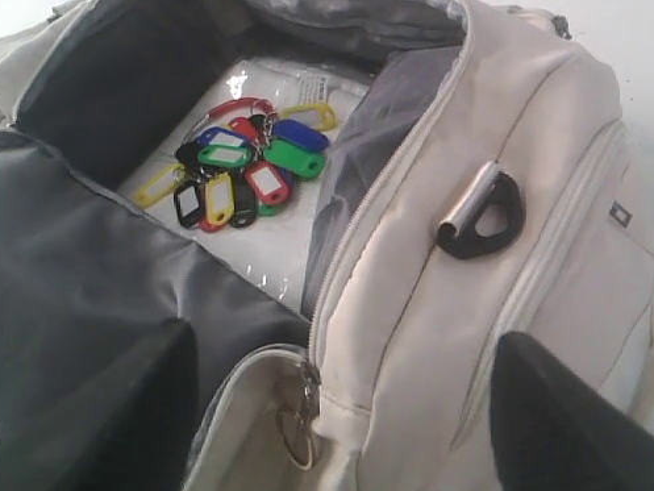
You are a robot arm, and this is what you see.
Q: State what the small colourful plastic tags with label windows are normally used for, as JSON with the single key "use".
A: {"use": "labelling and identifying keys"}
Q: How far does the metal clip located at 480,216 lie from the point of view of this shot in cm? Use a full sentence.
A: The estimated depth of the metal clip located at 480,216 from the camera is 29.0 centimetres.
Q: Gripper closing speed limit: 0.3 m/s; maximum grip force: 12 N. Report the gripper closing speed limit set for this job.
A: 0.3 m/s
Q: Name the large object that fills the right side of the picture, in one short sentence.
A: It is a cream-coloured fabric bag.
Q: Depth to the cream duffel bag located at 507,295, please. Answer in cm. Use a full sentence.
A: From where the picture was taken, the cream duffel bag located at 507,295 is about 27.5 centimetres away.
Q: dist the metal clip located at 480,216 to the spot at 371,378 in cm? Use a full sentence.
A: The Euclidean distance from the metal clip located at 480,216 to the spot at 371,378 measures 9.0 centimetres.
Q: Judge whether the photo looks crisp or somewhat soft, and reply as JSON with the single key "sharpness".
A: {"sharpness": "somewhat soft"}
